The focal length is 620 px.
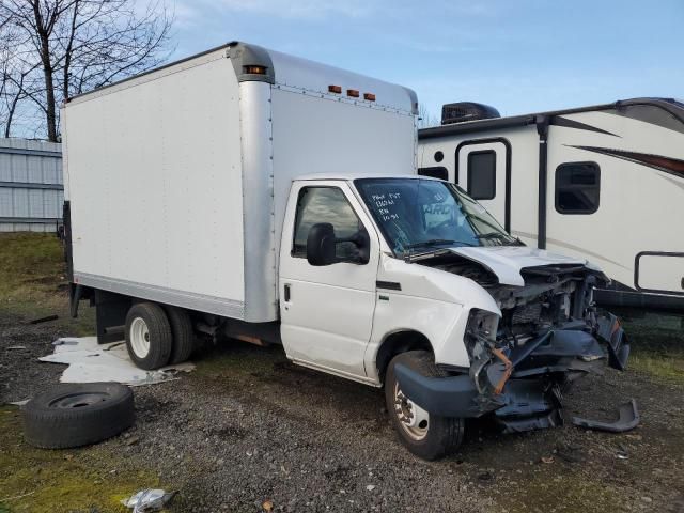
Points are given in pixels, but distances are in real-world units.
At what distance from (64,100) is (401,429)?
21.2 feet

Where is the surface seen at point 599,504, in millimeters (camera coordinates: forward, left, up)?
(3969, -1641, -1587)

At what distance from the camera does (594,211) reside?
25.3 feet

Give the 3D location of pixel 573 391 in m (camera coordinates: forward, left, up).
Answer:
(6.22, -2.32, -1.35)

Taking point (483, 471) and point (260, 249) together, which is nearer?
point (483, 471)

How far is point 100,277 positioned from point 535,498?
5874 millimetres

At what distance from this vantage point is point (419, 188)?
5.56 m

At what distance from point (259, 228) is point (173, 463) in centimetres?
208

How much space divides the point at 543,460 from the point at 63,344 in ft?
21.2

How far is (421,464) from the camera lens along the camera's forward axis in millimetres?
4539

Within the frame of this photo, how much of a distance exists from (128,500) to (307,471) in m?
1.21

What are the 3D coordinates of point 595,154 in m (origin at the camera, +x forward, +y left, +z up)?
(7.69, -3.14, 1.26)

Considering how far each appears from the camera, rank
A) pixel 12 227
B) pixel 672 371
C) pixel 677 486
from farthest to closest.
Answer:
pixel 12 227
pixel 672 371
pixel 677 486

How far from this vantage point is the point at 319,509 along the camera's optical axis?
3906mm

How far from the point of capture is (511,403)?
4.64 metres

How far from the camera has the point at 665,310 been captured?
284 inches

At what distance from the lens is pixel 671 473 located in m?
4.43

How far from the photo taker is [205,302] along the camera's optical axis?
613 cm

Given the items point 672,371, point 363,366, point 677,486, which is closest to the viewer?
point 677,486

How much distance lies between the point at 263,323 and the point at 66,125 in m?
4.43

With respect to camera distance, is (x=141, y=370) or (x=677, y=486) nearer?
(x=677, y=486)

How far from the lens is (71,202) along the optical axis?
8383mm
